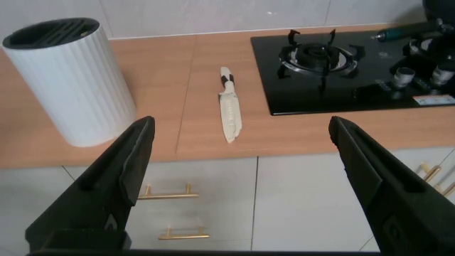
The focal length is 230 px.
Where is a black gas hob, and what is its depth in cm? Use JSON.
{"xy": [328, 72], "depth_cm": 60.8}
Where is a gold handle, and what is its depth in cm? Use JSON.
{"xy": [188, 195], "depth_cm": 51.8}
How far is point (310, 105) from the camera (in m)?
0.517
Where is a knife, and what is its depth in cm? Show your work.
Pixel: (231, 118)
Edge pixels: (220, 105), (238, 103)
Apparent span = √((238 - 220)² + (105 - 103)²) = 18 px
Physical span ≈ 3.9 cm
Distance = focal length · physical span / apparent span = 230 · 3.9 / 18 = 49.8 cm
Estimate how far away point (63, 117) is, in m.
0.389
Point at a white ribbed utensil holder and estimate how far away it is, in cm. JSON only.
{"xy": [70, 72], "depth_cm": 35.0}
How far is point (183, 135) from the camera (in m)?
0.465
